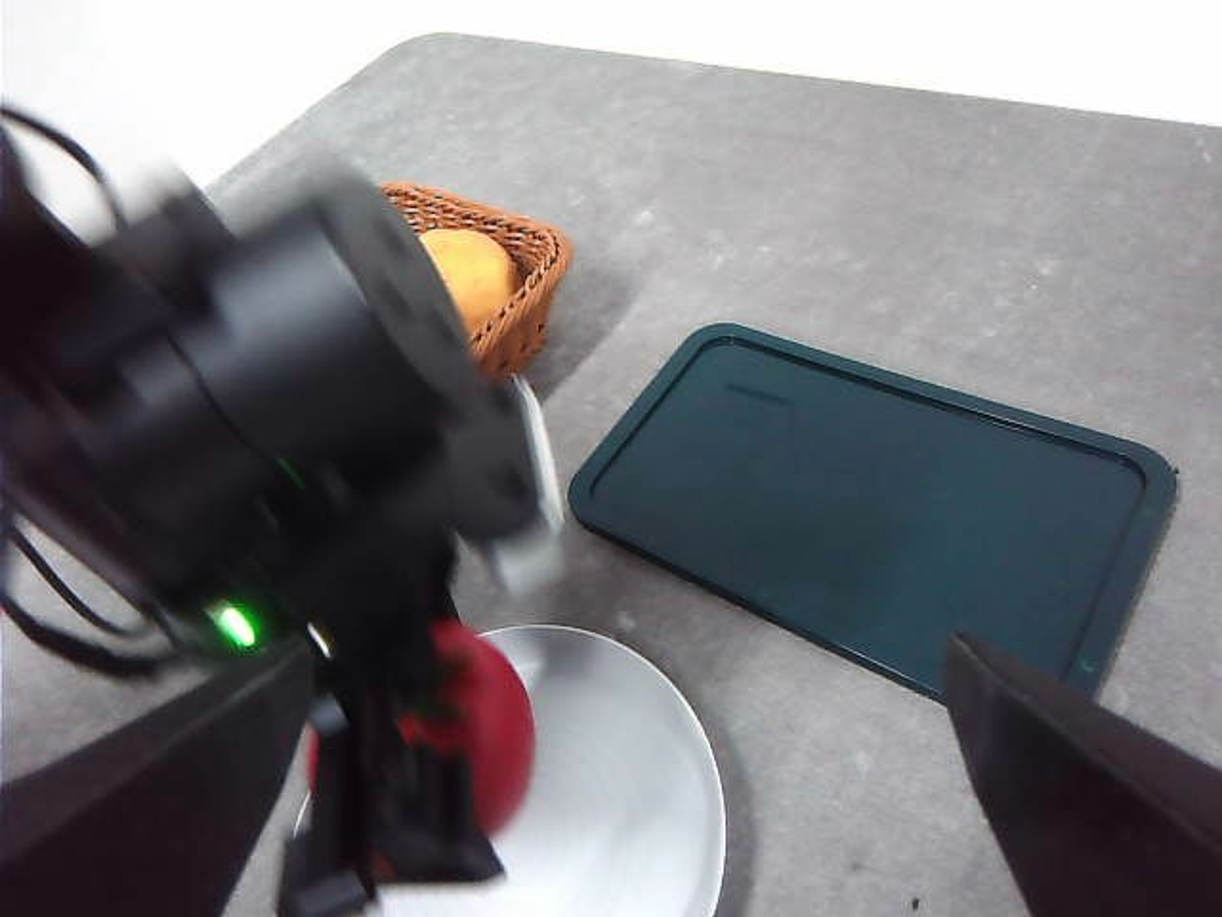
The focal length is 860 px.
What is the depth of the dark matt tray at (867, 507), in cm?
41.1
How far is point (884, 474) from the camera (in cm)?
43.6
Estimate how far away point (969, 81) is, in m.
0.628
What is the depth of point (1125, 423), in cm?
42.9
